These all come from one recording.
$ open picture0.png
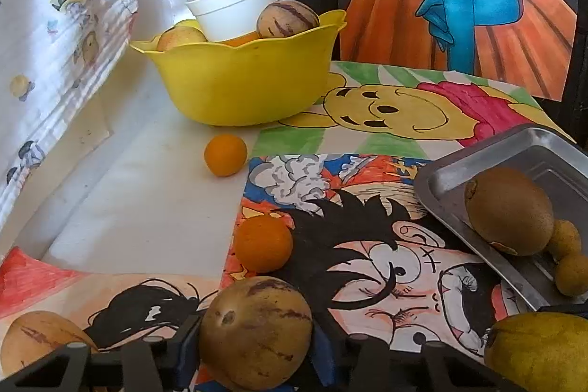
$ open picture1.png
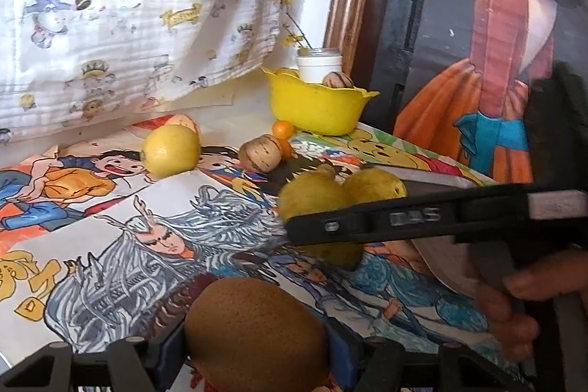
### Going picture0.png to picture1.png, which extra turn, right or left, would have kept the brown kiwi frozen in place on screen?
left

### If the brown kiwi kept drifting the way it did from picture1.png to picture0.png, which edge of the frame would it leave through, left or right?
right

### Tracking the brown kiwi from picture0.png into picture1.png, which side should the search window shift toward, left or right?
left

